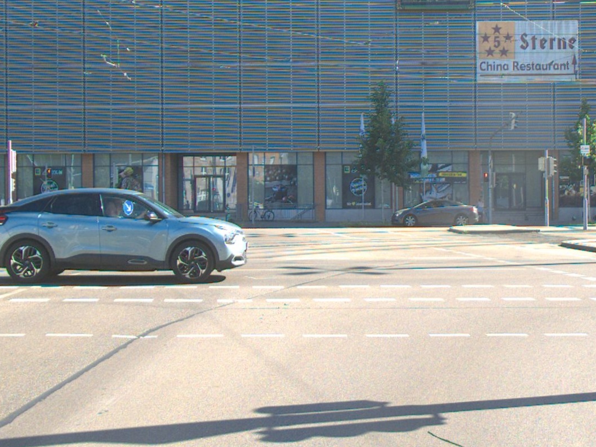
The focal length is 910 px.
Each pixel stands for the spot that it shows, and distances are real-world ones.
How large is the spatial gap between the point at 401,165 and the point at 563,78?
15.0 meters

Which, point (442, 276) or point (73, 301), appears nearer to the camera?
point (73, 301)

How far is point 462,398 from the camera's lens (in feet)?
23.0

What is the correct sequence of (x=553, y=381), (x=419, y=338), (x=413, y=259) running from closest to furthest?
(x=553, y=381)
(x=419, y=338)
(x=413, y=259)

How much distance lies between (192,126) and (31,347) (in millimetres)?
54862

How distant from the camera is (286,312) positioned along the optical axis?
11841 millimetres

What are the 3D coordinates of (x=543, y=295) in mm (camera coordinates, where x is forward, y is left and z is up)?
(13566, -3692, -1035)

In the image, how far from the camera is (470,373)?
8014mm

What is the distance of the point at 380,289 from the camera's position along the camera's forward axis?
14.4m

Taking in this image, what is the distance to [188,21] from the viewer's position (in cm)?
6315

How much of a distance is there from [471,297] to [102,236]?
618cm

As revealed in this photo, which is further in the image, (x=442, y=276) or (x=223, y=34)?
(x=223, y=34)

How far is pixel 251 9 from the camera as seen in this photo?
62729mm

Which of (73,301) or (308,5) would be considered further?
(308,5)

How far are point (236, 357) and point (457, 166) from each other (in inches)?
2171

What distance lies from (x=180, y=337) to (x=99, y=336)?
0.86 m

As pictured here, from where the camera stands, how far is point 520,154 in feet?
210

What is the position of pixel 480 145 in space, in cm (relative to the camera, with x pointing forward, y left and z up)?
(6150, -1243, 507)

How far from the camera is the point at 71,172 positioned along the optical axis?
6513 centimetres

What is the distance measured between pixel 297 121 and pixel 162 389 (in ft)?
184

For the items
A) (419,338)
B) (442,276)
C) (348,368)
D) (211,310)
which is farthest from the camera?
(442,276)

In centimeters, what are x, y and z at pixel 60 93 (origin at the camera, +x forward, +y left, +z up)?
(6417, 1627, 855)

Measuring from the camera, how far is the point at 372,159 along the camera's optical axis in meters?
53.5
